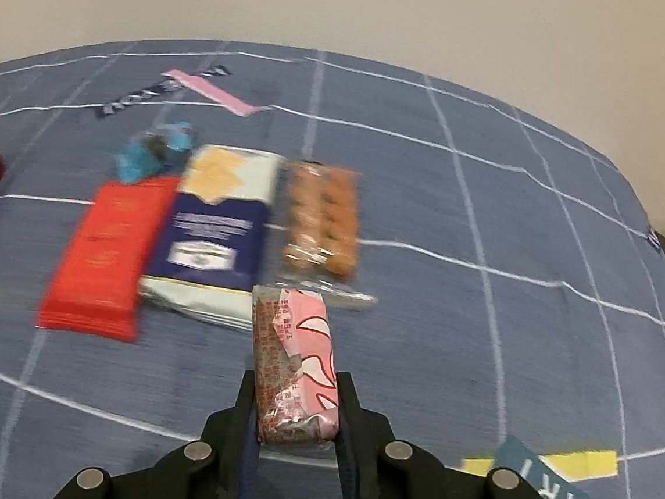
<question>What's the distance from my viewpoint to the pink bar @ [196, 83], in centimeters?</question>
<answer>29.4cm from the camera.</answer>
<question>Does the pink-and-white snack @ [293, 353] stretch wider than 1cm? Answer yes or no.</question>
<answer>Yes</answer>
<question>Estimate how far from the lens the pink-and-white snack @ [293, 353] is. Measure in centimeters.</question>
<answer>That's 10.7cm.</answer>
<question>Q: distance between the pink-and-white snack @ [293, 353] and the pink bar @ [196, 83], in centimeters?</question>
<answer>That's roughly 30.2cm.</answer>
